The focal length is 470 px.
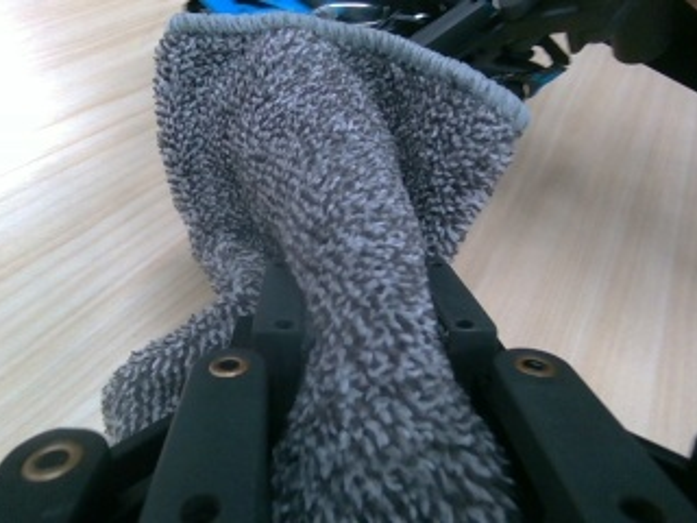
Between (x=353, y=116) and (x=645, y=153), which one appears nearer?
(x=353, y=116)

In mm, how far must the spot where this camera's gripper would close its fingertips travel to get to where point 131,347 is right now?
78

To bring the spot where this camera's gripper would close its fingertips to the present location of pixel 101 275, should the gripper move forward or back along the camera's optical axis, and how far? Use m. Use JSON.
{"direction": "forward", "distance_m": 0.042}

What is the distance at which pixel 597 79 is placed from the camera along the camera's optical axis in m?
0.374

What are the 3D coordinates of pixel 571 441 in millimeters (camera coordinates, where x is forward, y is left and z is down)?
(57, -26, 21)

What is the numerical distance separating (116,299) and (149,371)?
0.068 metres

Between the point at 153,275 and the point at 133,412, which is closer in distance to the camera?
the point at 133,412

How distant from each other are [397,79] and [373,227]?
0.139ft

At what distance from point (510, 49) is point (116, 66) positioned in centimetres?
17.8

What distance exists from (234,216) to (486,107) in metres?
0.063

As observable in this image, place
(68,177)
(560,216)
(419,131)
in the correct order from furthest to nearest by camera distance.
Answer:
(560,216) → (68,177) → (419,131)

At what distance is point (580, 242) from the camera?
0.247 meters

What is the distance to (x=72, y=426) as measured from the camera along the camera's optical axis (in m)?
0.127

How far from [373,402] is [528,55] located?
161mm

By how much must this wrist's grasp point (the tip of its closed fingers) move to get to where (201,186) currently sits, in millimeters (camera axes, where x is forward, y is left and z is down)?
(2, 37, -26)

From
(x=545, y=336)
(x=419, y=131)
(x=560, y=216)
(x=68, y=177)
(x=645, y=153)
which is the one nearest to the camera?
(x=419, y=131)

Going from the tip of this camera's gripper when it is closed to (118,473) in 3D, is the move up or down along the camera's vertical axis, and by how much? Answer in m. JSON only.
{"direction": "down", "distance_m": 0.021}

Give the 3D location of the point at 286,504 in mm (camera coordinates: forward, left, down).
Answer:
(60, 8, 31)

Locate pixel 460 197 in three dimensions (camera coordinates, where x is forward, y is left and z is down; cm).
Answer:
(10.3, -2.4, -1.4)

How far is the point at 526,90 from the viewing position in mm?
192

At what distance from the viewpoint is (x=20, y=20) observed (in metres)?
0.219

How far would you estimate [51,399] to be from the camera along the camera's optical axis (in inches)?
5.07

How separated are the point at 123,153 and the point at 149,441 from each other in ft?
0.513

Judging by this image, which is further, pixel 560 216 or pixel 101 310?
pixel 560 216

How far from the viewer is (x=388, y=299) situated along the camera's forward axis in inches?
2.96

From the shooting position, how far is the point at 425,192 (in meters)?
0.104

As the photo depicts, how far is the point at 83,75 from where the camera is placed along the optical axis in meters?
0.210
